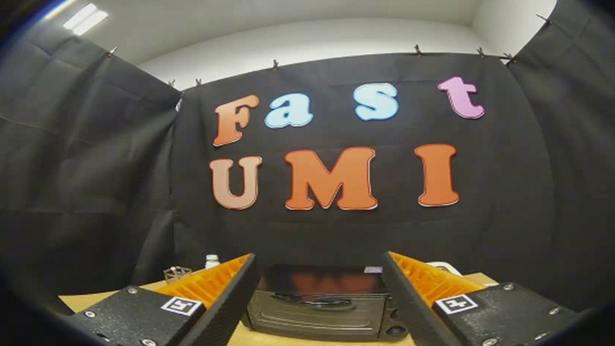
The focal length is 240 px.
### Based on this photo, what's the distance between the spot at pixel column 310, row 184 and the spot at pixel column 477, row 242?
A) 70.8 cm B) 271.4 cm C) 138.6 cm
A) 70.8 cm

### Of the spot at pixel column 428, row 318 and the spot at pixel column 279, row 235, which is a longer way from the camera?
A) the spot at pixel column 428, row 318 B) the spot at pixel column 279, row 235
B) the spot at pixel column 279, row 235

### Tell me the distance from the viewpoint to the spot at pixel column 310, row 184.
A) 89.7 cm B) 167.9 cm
A) 89.7 cm

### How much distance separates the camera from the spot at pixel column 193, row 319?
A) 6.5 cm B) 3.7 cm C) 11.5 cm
A) 6.5 cm

